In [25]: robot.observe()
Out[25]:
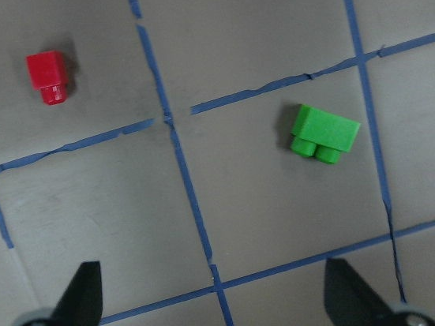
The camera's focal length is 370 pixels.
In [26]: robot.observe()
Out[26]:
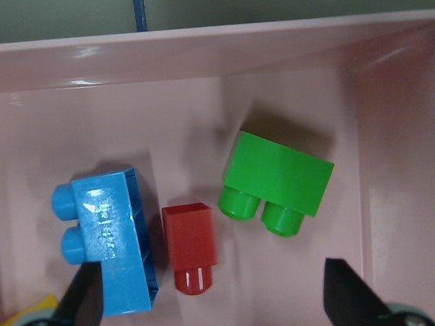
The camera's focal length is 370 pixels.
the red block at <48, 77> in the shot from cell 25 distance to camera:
40.0 centimetres
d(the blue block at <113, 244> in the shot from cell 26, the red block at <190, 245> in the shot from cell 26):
5.2 centimetres
